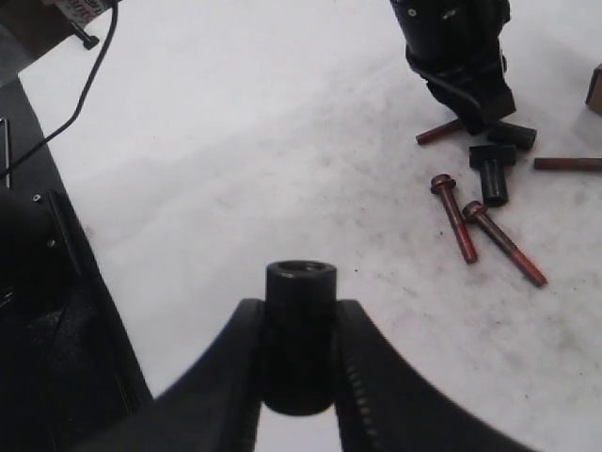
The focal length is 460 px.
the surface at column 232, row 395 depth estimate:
7.4 cm
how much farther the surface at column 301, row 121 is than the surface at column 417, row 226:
9.2 cm
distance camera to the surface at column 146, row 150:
51.3 cm
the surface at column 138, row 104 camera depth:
55.5 cm
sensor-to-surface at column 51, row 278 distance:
45.3 cm
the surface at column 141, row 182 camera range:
49.1 cm
